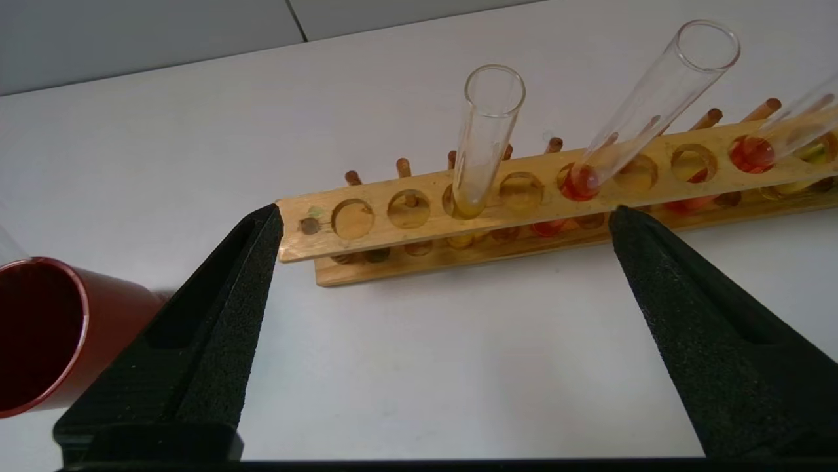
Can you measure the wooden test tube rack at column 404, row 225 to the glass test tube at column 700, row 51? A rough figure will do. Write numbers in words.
Six inches.
